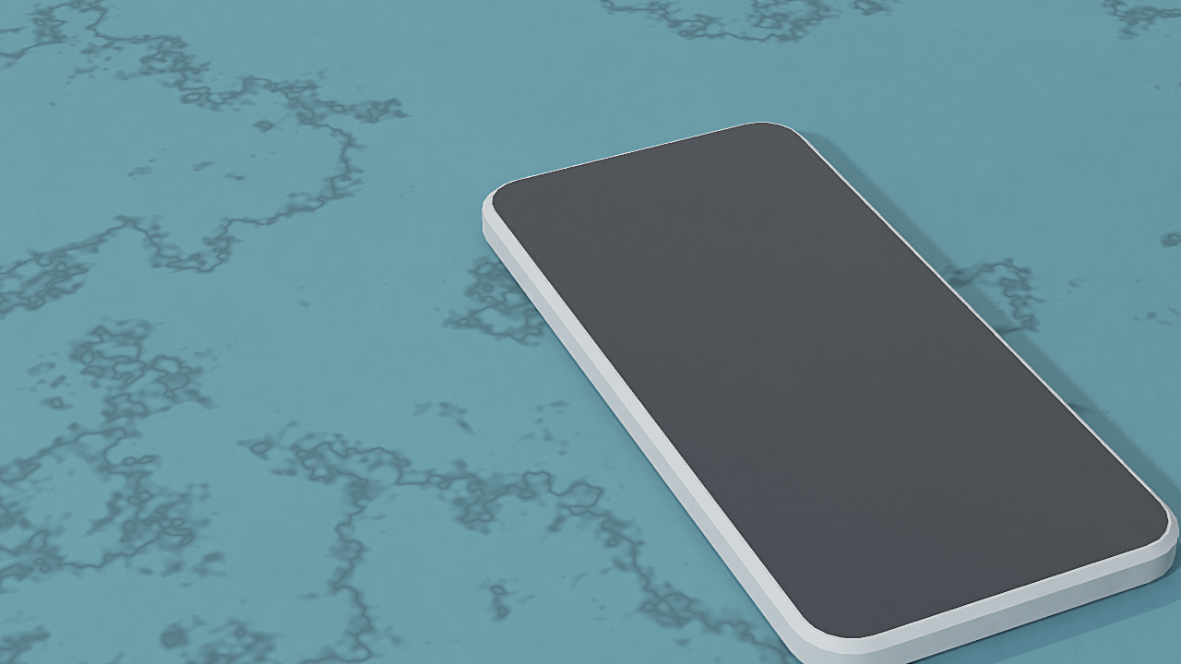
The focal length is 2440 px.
From this vantage point, how far off is the phone at (824, 398)? Measure in centimetres.

About 43.3 cm

Say which is more distant from the camera: pixel (1059, 581) or pixel (232, 72).

Pixel (232, 72)

What depth would a depth sensor at the camera report for pixel (328, 456)? Measure in centimetres.

About 43.3 cm

